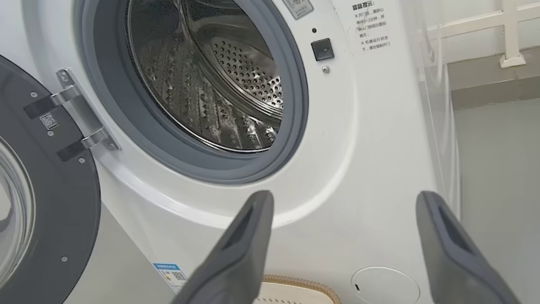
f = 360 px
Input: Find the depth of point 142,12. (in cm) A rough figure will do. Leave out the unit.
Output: 58
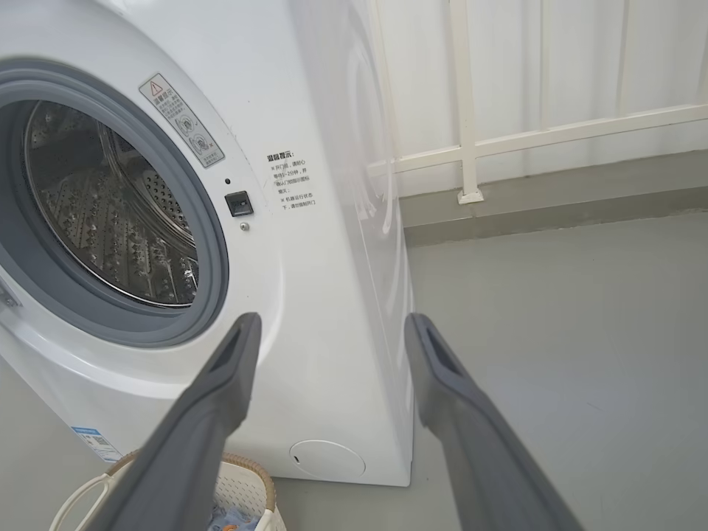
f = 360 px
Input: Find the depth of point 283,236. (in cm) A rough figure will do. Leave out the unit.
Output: 30
